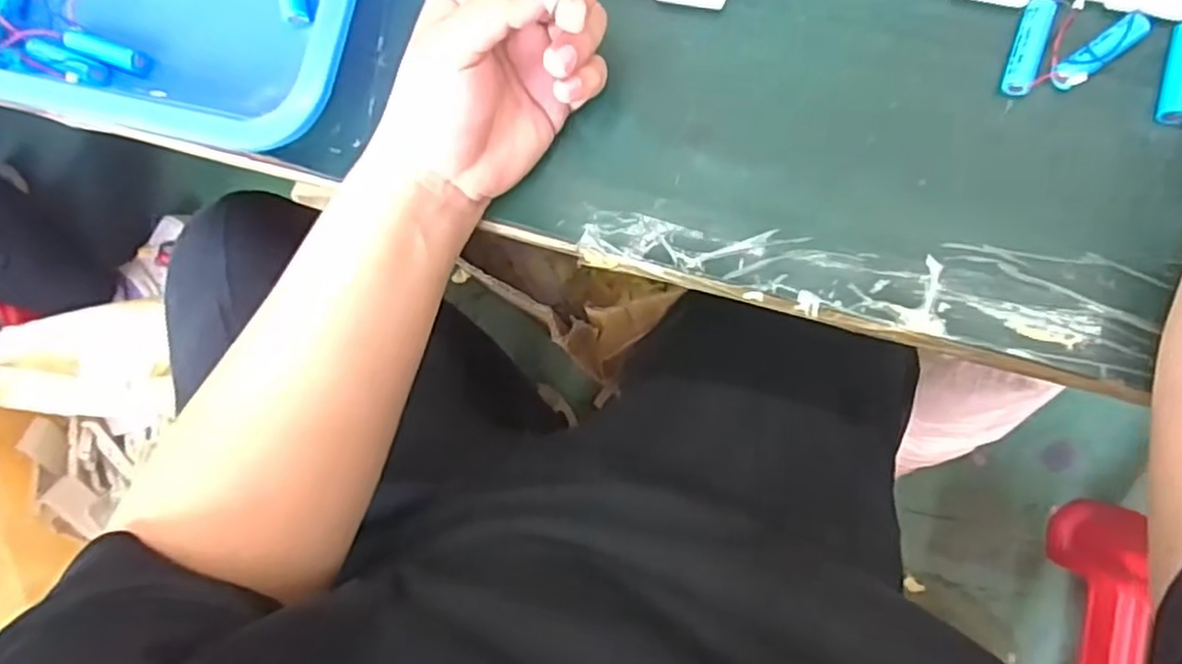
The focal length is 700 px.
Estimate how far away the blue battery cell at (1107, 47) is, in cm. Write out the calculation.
Edge pixels: (1052, 86), (1148, 18)
True size ≈ 6.0 cm
Apparent size = sqrt((1148 - 1052)^2 + (86 - 18)^2) = 118 px
Depth = focal length * true size / apparent size = 700 * 6.0 / 118 = 35.6 cm
